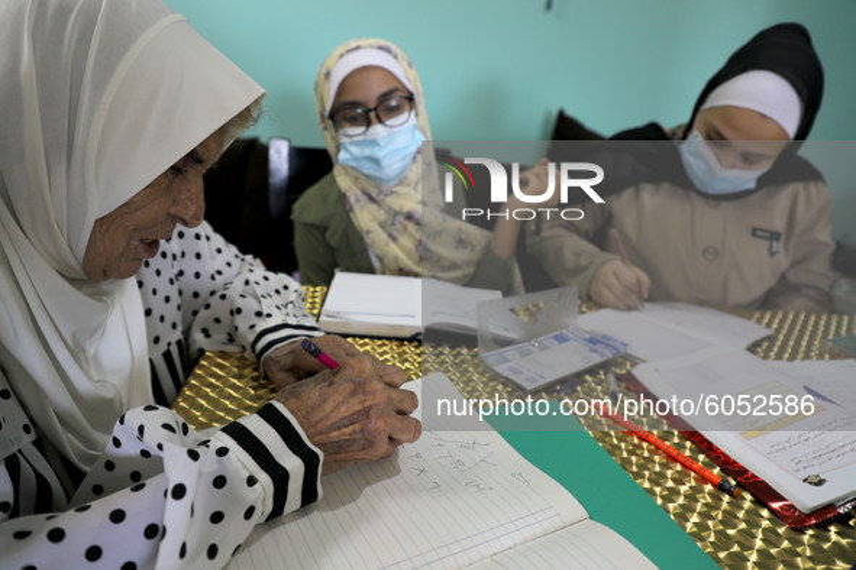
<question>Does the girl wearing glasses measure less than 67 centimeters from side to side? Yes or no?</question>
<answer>Yes</answer>
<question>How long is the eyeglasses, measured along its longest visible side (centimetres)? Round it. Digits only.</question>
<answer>14</answer>
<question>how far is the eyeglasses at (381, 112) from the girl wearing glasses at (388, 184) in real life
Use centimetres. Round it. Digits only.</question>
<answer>14</answer>
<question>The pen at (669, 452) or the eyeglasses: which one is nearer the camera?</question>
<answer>pen</answer>
